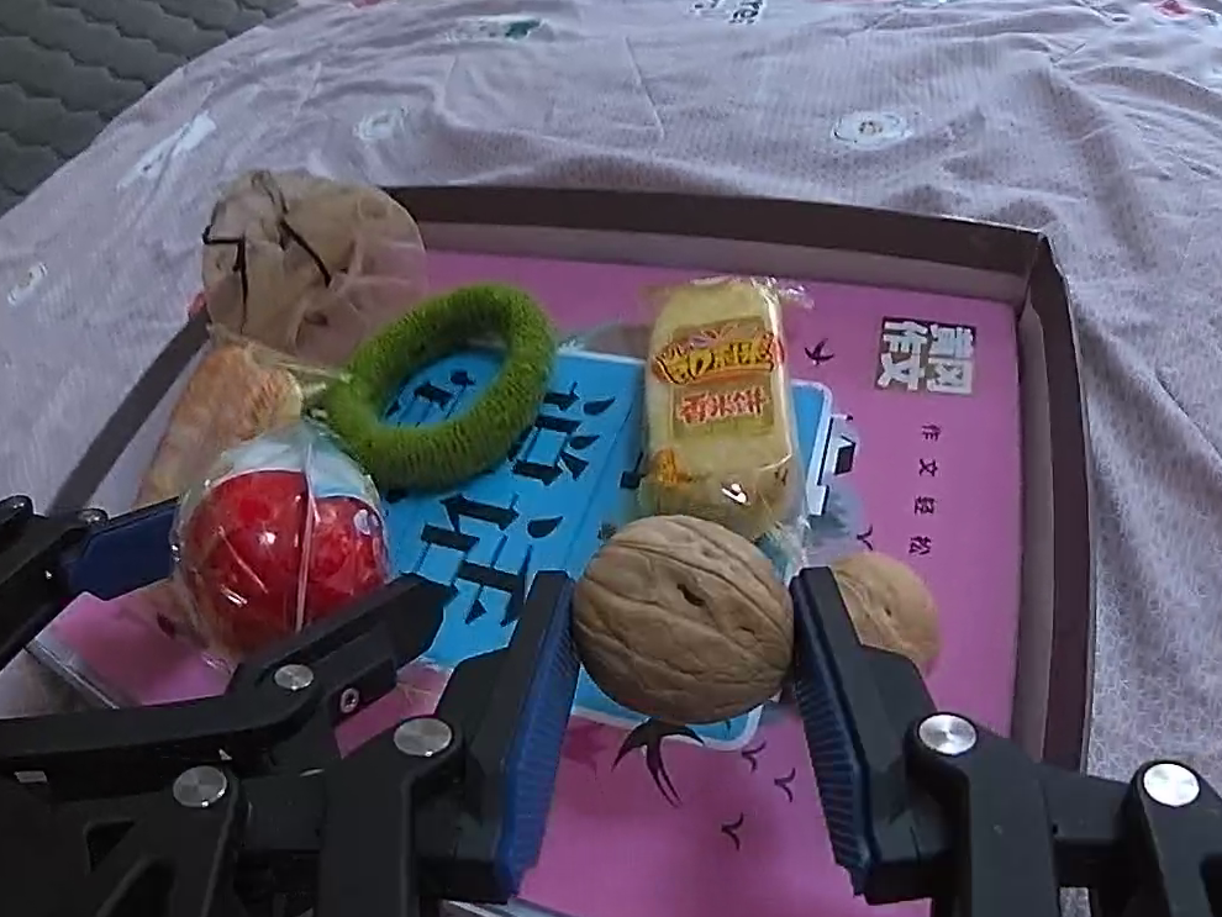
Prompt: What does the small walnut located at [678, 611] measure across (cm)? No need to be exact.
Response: approx. 3 centimetres

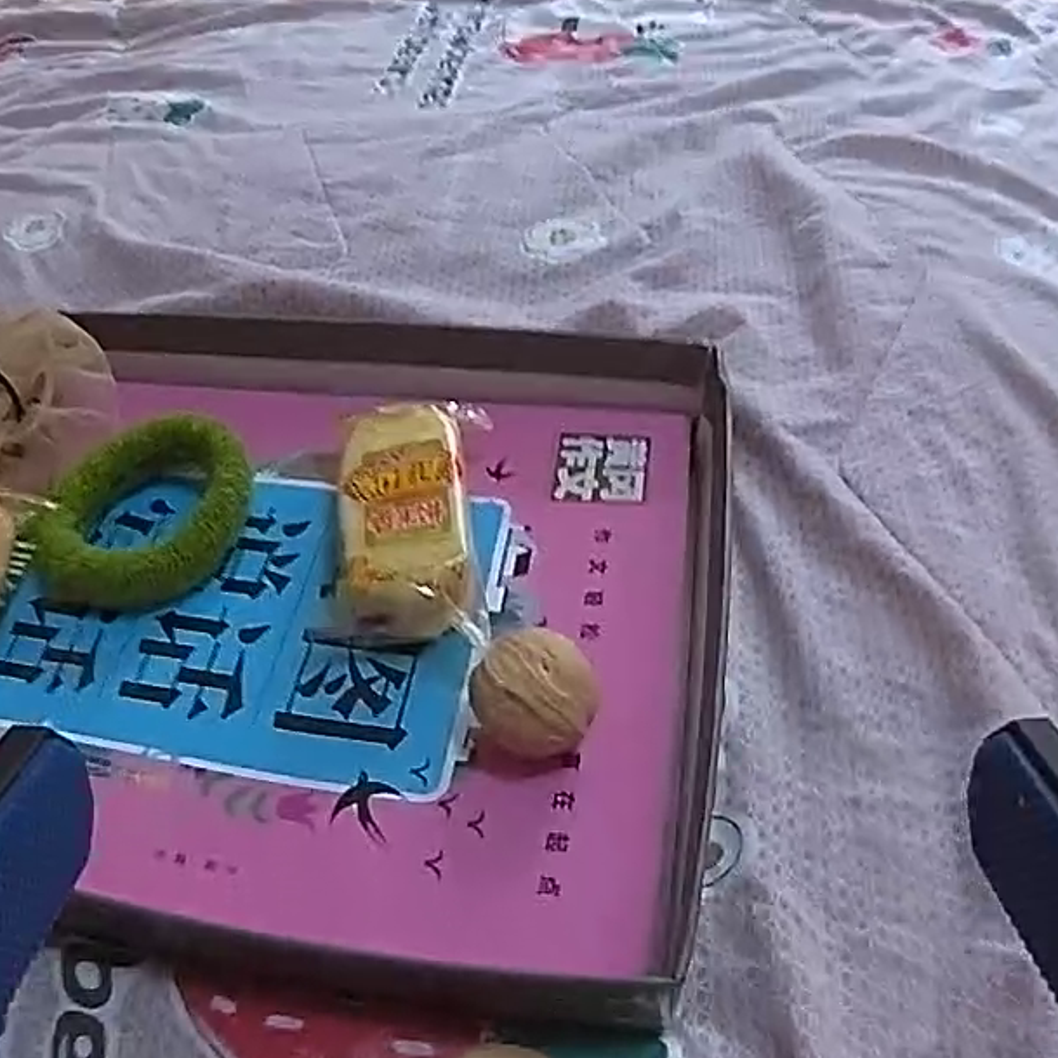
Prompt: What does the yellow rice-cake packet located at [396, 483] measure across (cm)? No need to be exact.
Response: approx. 4 centimetres

